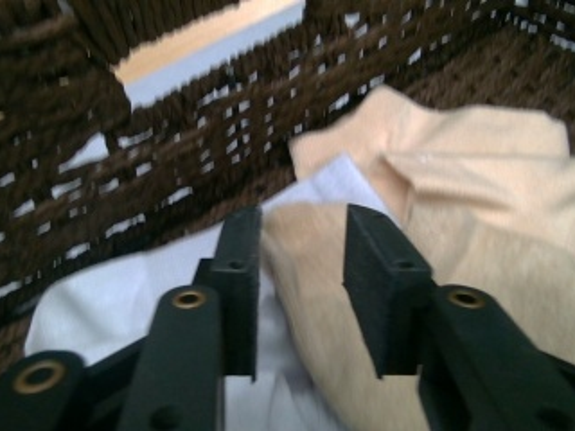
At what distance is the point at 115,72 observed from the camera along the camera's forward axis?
117 mm

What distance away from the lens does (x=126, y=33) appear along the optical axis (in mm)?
111

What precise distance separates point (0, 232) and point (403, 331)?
0.436ft

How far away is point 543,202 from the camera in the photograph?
0.514ft

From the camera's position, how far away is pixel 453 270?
0.139m

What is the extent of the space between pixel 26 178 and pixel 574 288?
0.179 m

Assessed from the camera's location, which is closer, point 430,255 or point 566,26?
point 430,255

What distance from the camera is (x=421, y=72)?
22.2 cm

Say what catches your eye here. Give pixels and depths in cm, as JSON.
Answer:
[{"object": "white cloth", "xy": [124, 290], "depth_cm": 15.4}, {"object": "beige cloth", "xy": [513, 223], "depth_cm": 15.2}]

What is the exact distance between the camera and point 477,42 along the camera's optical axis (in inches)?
9.09

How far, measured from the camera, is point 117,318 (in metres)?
0.148

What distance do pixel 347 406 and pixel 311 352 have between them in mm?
18

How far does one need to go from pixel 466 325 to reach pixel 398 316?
0.014m

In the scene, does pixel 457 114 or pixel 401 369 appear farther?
pixel 457 114

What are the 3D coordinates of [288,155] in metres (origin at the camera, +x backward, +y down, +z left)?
(-0.194, -0.030, 0.000)

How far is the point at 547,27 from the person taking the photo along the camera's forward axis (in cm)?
22.6

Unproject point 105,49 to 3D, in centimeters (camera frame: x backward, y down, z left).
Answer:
(-11.0, -4.8, 5.3)

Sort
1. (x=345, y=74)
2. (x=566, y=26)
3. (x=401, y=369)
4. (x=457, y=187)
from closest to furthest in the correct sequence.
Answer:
(x=401, y=369) < (x=457, y=187) < (x=345, y=74) < (x=566, y=26)
